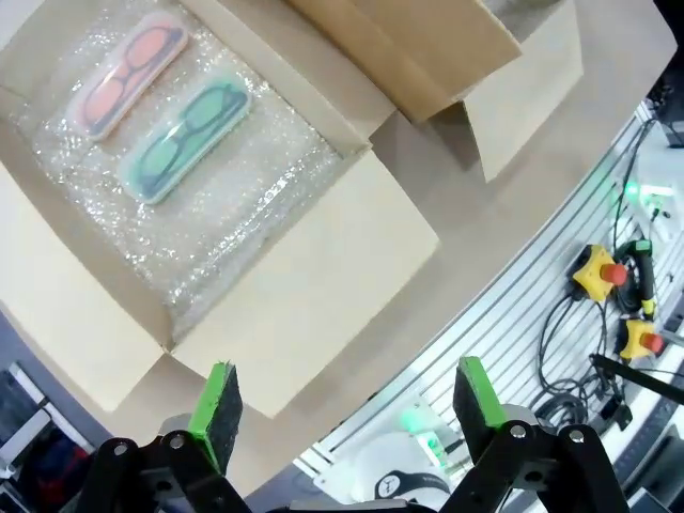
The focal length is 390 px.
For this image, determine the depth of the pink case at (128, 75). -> Approx. 32.8 centimeters.
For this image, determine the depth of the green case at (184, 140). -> Approx. 36.3 centimeters.
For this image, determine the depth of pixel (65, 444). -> Approx. 104.2 centimeters.
